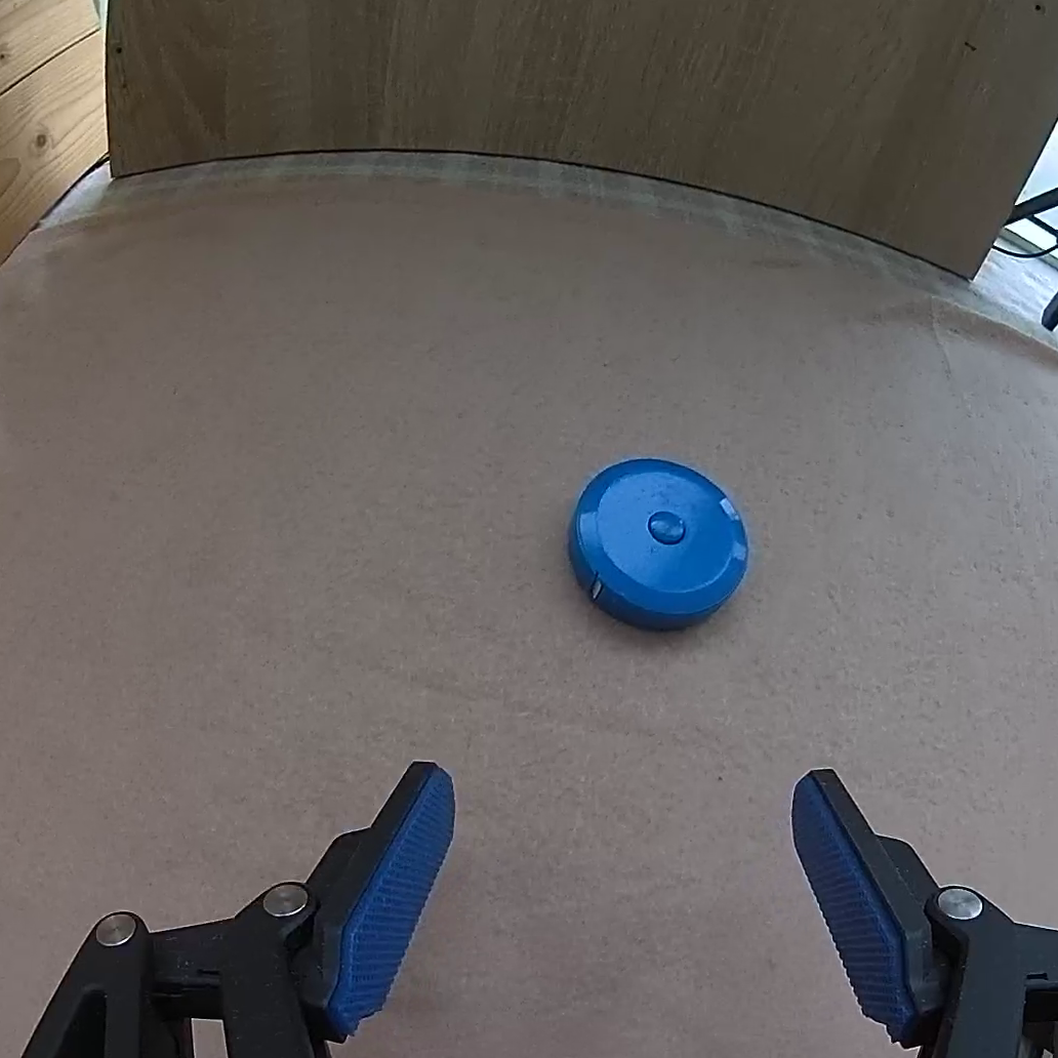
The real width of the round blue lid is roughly forty-eight millimetres.
